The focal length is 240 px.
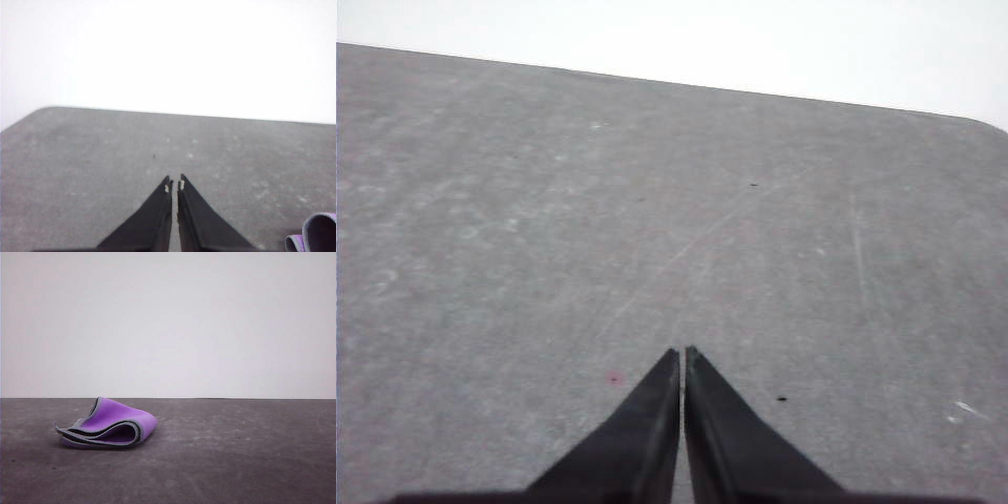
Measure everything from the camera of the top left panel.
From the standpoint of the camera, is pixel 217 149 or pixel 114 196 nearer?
pixel 114 196

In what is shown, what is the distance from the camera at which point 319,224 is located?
28.5 centimetres

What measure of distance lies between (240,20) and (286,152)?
37.4cm

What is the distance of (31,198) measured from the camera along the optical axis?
1.130ft

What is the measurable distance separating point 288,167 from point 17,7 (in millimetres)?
779

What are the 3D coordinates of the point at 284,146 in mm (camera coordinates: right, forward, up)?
(269, 590, -52)

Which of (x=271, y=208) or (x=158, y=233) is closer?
(x=158, y=233)

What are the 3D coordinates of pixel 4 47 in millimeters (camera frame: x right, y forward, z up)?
(-476, 667, 219)

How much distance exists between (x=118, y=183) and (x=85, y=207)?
0.068m

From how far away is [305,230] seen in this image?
0.287 m

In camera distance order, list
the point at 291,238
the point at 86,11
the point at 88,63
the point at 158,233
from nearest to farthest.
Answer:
1. the point at 158,233
2. the point at 291,238
3. the point at 86,11
4. the point at 88,63

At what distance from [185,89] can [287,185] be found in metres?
0.402

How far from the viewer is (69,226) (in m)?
0.304

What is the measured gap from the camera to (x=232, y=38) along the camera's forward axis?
67.6cm

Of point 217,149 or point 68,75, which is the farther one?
point 68,75

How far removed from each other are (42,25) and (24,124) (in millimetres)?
276

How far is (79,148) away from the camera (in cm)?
49.2

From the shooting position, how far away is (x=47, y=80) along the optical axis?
2.304 ft

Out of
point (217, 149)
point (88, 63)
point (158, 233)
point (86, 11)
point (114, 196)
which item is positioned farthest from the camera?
point (88, 63)

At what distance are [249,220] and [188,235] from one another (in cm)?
29.6

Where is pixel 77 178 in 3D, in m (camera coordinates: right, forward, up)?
(-0.162, 0.396, -0.088)

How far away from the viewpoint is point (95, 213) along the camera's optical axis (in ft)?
1.075

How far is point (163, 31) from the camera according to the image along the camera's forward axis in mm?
665
